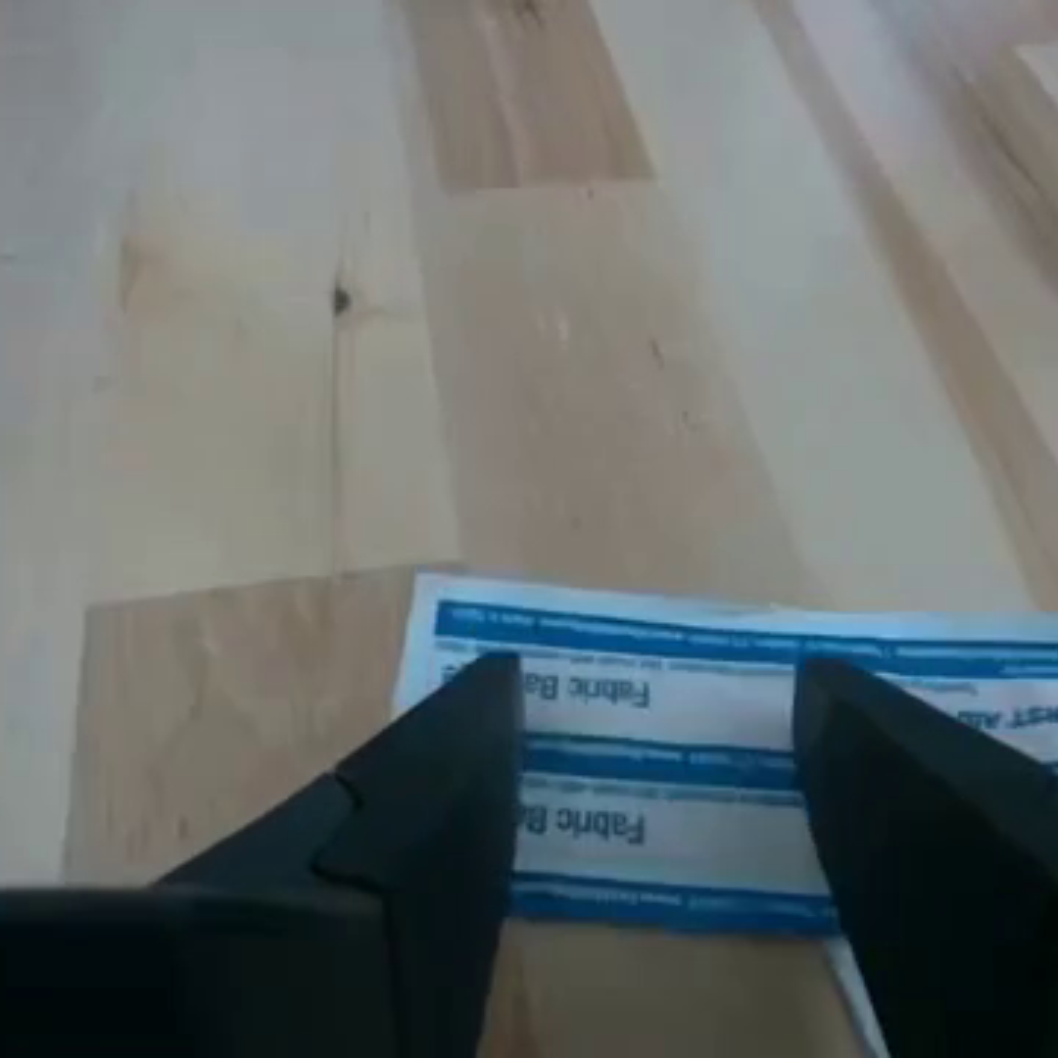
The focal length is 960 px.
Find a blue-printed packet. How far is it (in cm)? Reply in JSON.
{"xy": [665, 839], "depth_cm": 10.9}
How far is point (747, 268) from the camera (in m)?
0.161
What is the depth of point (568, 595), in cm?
12.5
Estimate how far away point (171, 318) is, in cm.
14.6
